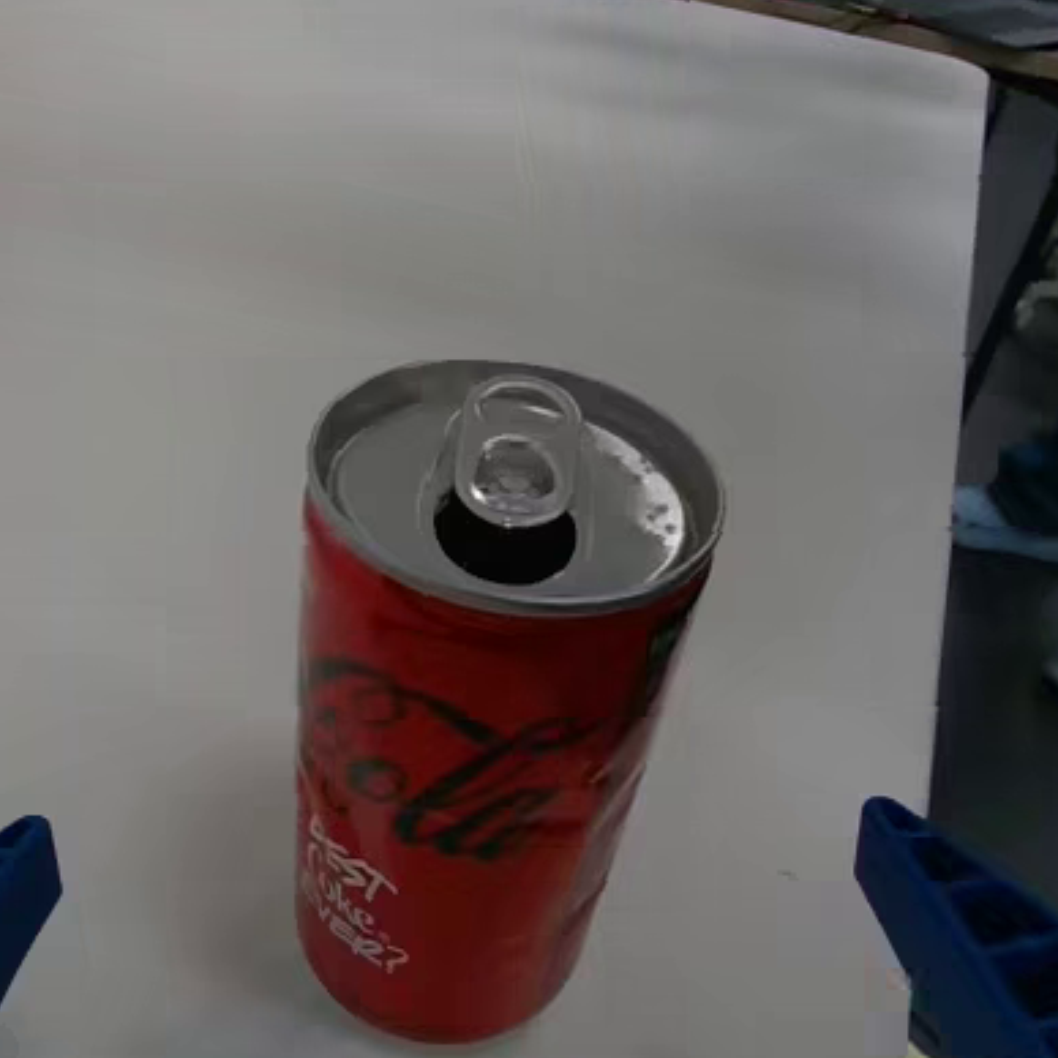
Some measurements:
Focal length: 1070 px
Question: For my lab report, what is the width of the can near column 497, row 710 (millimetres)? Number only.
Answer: 49

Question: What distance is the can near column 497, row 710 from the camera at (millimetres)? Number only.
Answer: 125

